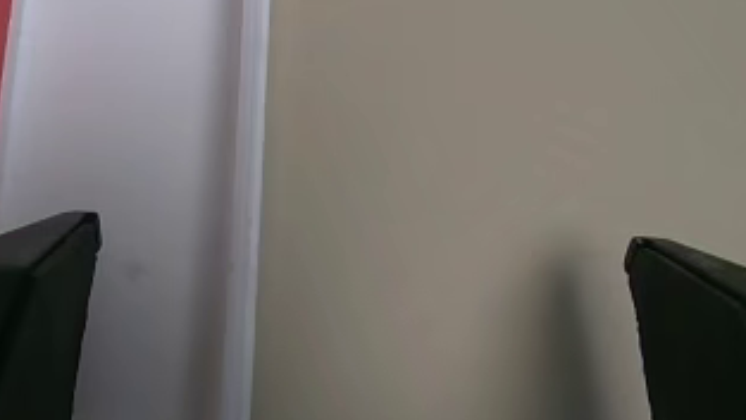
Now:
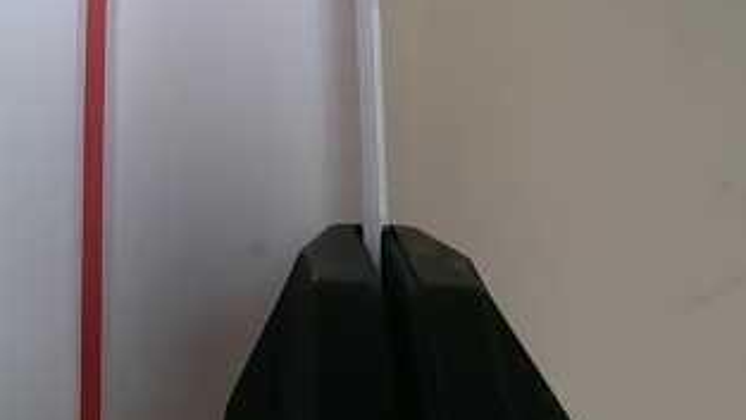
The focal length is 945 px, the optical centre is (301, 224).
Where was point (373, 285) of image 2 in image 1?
on the gripper
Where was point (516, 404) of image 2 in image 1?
on the gripper
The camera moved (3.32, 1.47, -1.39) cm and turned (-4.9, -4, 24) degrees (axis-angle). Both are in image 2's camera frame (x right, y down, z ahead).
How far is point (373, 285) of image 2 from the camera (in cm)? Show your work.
Same point in image 1: it moves with the camera, so can't triangulate
Depth by eye ≈ 10.1 cm
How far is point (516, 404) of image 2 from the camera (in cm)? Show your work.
Same point in image 1: it moves with the camera, so can't triangulate
Depth by eye ≈ 8.4 cm
